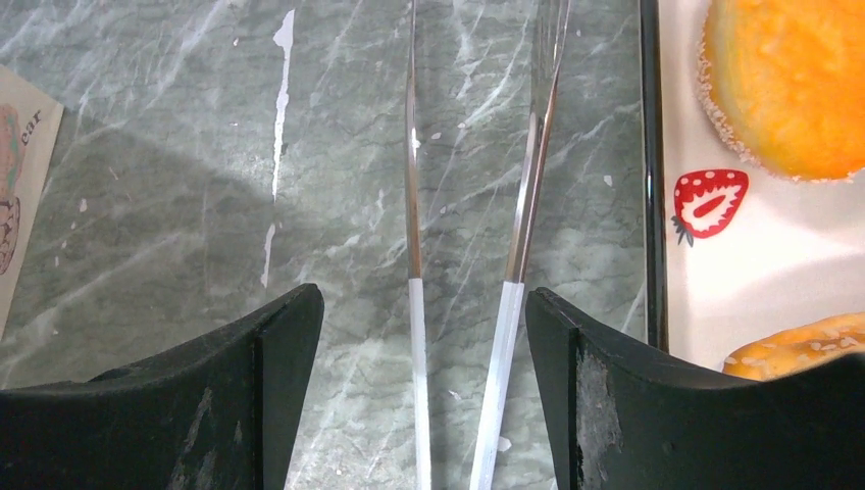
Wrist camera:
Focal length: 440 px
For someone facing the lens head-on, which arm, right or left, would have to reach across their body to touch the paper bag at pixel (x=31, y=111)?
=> left
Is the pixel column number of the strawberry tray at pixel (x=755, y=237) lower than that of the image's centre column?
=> no
